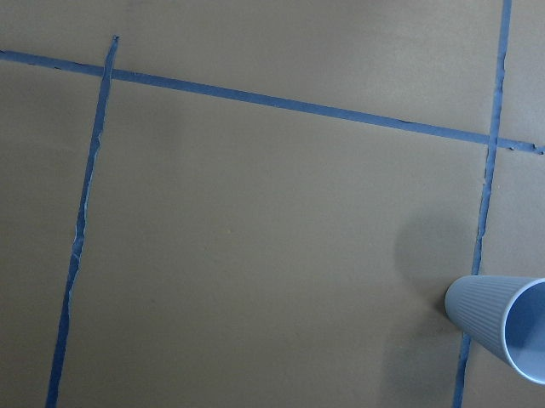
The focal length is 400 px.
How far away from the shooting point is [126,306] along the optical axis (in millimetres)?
381

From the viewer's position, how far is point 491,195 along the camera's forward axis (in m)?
0.419

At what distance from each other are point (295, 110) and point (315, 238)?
0.131 meters

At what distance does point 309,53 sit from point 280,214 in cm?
16.7

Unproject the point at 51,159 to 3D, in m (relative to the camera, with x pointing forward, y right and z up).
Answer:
(0.378, -0.211, 0.045)

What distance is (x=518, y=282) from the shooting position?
0.325m

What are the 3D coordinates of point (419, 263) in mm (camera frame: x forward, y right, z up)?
(410, 151, -59)

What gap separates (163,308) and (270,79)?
0.250 meters

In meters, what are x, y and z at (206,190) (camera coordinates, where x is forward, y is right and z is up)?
(0.391, -0.066, 0.015)

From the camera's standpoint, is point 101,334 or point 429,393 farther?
point 429,393

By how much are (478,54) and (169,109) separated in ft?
1.082

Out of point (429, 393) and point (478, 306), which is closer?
point (478, 306)

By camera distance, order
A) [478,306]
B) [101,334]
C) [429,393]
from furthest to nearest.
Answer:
[429,393] > [101,334] > [478,306]

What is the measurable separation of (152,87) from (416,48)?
27.5 centimetres

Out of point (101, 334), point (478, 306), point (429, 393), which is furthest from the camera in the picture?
point (429, 393)

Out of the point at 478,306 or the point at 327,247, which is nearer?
the point at 478,306

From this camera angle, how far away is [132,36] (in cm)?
38.8

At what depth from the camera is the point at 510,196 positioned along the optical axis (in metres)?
0.421

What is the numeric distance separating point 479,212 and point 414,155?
0.092 metres

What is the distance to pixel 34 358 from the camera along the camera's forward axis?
371mm

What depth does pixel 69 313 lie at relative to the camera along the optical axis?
0.375 metres

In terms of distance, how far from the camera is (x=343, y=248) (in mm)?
403

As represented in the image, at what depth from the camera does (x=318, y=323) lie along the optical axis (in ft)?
1.305
